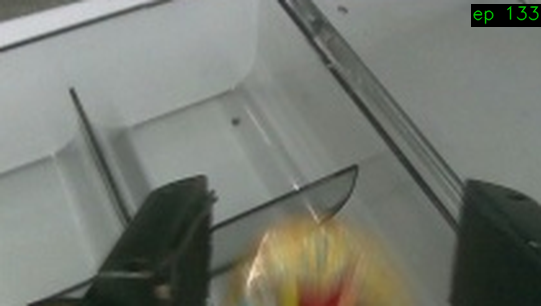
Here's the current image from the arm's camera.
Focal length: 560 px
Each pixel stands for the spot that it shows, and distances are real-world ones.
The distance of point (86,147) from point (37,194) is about 20mm.
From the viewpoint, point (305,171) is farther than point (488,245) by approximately 93mm.
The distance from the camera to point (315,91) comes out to 159mm.
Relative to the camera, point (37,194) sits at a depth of 167mm.
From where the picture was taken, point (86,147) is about 175mm away.
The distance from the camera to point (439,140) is 184mm.
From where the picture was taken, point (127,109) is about 179mm away.
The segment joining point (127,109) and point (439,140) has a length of 101mm.
